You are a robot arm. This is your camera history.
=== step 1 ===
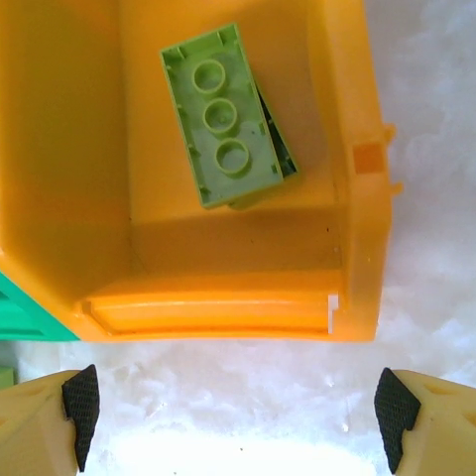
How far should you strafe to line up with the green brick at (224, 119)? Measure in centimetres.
0.4 cm left.
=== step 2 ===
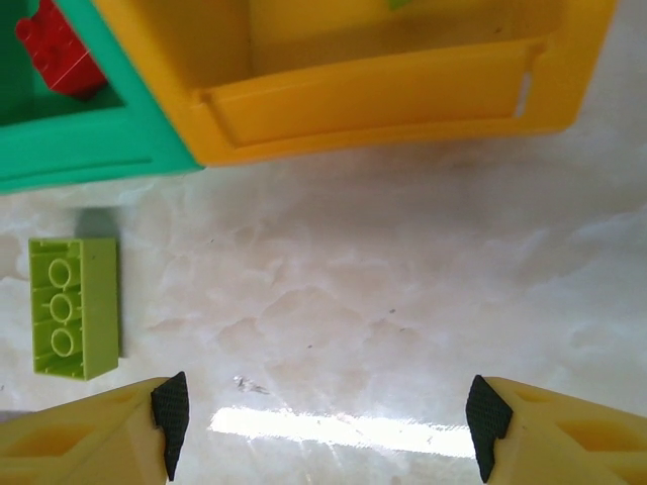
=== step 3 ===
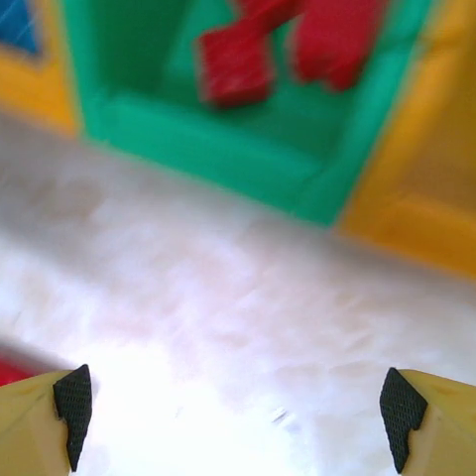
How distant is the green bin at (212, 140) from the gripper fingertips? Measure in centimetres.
9.8 cm.
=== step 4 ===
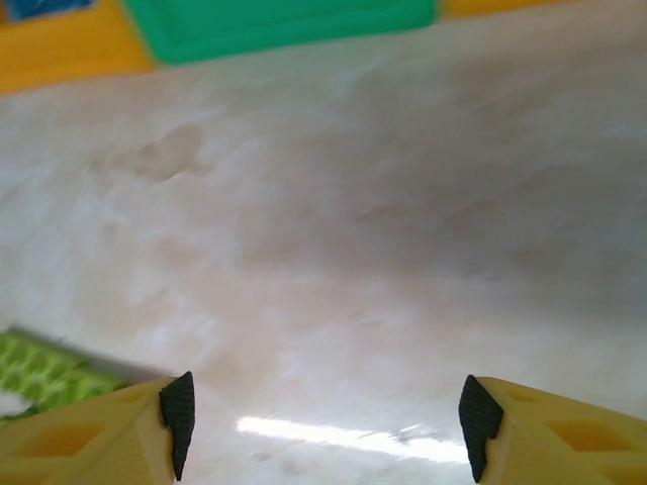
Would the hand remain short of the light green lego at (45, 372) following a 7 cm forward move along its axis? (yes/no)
Yes.
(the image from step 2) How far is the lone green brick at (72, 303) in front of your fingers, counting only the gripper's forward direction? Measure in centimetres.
8.1 cm.
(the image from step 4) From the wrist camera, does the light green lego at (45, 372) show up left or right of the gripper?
Left.
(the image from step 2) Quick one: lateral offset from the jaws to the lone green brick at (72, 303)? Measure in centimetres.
11.4 cm left.
